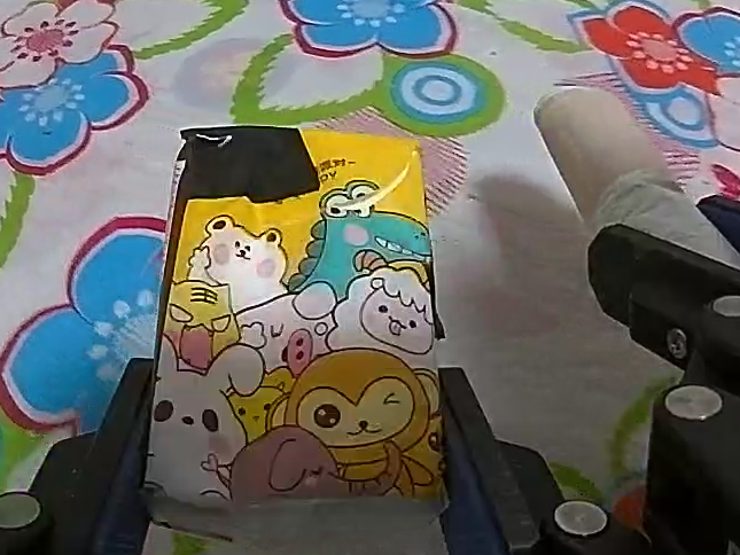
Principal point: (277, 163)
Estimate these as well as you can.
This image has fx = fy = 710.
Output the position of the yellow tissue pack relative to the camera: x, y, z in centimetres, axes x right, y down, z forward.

0.2, 2.2, 11.0

